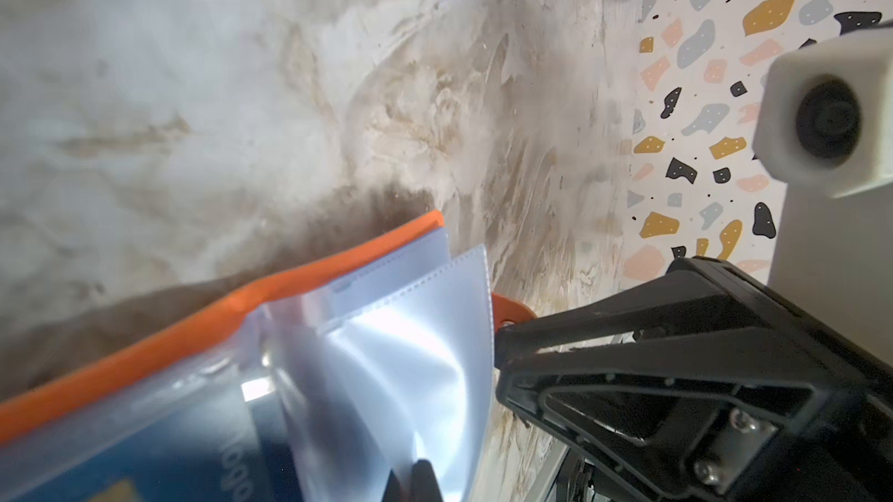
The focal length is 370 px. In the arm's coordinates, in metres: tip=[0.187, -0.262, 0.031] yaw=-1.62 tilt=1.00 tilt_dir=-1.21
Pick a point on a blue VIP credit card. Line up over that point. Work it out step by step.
Blue VIP credit card: at (163, 476)
Going straight down, the gripper lands at: (372, 472)
Gap right in the picture ≈ -0.048 m
Gap up in the picture ≈ 0.026 m
Picture right, in the arm's axes = (cos(yaw), sin(yaw)) = (cos(-1.62), sin(-1.62)) = (-0.049, -0.999)
Picture up, in the arm's axes = (-sin(yaw), cos(yaw)) = (0.999, -0.049)
Move = gap right × picture right + gap up × picture up = -0.048 × (-0.049, -0.999) + 0.026 × (0.999, -0.049) = (0.028, 0.047) m
Target = tip + move = (0.187, -0.262) + (0.028, 0.047) = (0.215, -0.215) m
Length of the move = √(0.028² + 0.047²) = 0.055 m
Lined up before the move (within 0.02 m)? 0.055 ≥ 0.02, so no
